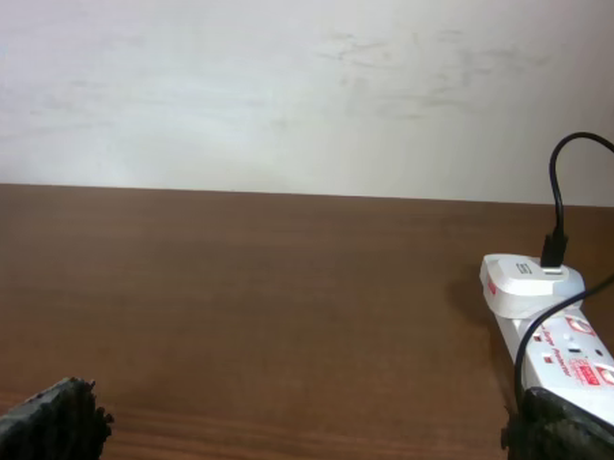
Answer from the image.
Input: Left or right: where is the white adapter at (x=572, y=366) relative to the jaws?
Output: Right.
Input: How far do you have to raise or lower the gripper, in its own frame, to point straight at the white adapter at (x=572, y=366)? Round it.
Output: Down 0.13 m.
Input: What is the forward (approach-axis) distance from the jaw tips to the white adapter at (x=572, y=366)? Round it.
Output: ~0.17 m.
